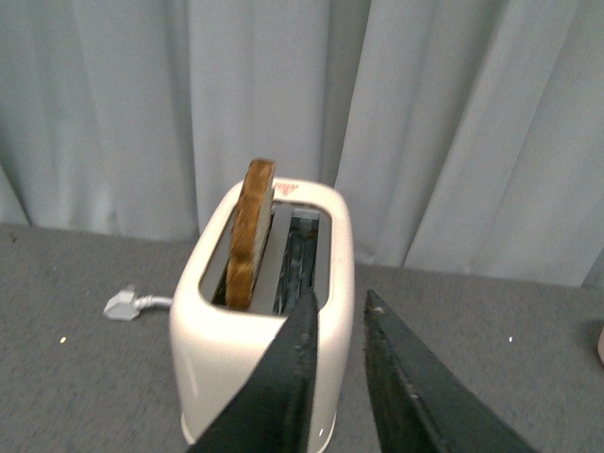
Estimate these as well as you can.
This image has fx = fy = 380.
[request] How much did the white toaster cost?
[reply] I can't tell the toaster's price from the photo.
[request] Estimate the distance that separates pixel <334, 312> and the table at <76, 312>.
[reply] approx. 13.9 inches
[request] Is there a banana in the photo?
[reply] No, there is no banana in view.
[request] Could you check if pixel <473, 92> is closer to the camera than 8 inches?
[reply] no
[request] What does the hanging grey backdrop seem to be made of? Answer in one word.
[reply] Fabric
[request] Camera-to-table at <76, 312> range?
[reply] approx. 17.4 inches
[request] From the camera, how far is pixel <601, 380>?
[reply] approx. 16.2 inches
